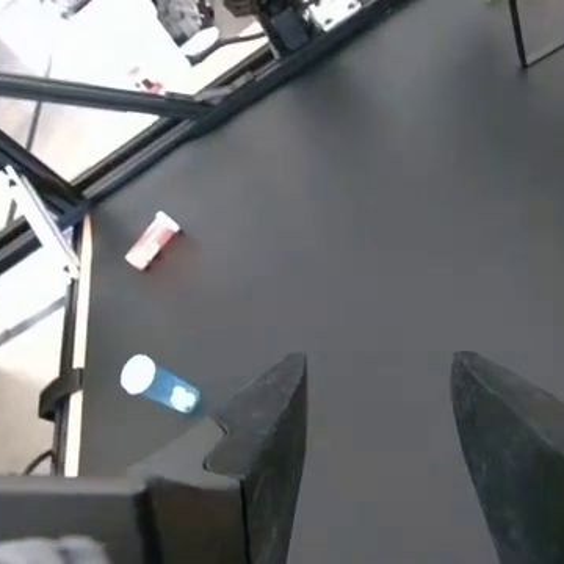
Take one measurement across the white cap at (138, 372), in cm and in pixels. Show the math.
Physical span: about 2.9 cm
Endpoints: (128, 393), (147, 356)
Span in the image = sqrt((147 - 128)^2 + (393 - 356)^2) = 42 px
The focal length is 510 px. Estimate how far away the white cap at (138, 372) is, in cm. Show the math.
Distance from the camera = focal length * physical span / span in the image = 510 * 2.9 / 42 = 35.2 cm
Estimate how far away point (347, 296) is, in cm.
39.6
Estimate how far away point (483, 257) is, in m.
0.357
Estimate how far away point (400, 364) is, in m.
0.344
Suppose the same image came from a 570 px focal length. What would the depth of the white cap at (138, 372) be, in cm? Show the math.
Distance from the camera = focal length * physical span / span in the image = 570 * 2.9 / 42 = 39.4 cm
